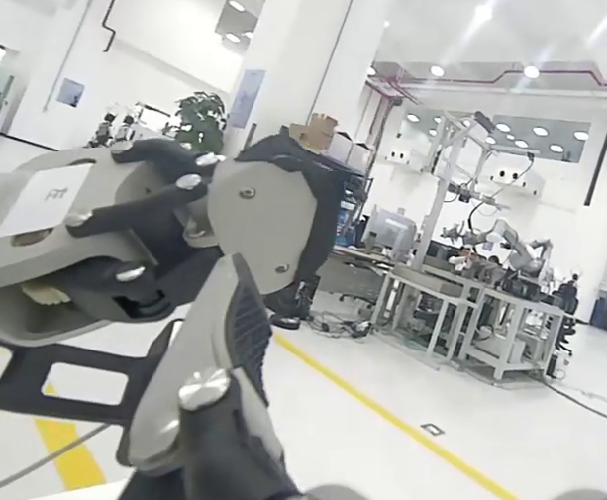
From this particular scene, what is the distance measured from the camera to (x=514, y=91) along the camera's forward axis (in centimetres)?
614.2

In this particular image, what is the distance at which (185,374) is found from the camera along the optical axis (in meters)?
0.097

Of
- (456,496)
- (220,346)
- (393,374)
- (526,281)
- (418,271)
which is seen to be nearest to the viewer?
(220,346)

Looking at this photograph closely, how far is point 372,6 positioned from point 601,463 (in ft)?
16.276

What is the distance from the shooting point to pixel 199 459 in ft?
0.264

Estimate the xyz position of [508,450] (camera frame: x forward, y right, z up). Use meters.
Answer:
(2.488, 1.218, -1.234)

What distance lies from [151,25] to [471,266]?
5544 mm

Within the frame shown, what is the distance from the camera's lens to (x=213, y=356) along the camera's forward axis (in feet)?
0.318

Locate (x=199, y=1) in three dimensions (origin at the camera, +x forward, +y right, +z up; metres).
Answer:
(7.077, -1.357, 3.600)

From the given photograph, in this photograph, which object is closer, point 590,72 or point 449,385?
point 449,385

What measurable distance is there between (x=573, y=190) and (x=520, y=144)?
3.575ft

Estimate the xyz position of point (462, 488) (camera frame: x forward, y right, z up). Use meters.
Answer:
(2.042, 0.754, -1.148)

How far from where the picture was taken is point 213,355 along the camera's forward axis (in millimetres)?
97

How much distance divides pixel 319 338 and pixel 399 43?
16.389 feet

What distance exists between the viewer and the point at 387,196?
19.444 feet

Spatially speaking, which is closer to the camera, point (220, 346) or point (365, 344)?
point (220, 346)

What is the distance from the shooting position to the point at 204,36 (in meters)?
7.099

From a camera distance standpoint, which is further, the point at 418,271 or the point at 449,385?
the point at 418,271

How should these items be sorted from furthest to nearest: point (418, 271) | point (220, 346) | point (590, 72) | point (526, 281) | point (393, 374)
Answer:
point (590, 72), point (418, 271), point (526, 281), point (393, 374), point (220, 346)

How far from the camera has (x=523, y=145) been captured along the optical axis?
19.707 ft

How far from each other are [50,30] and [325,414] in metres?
6.750

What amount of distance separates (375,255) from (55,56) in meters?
5.222

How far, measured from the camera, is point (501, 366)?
357.5 cm
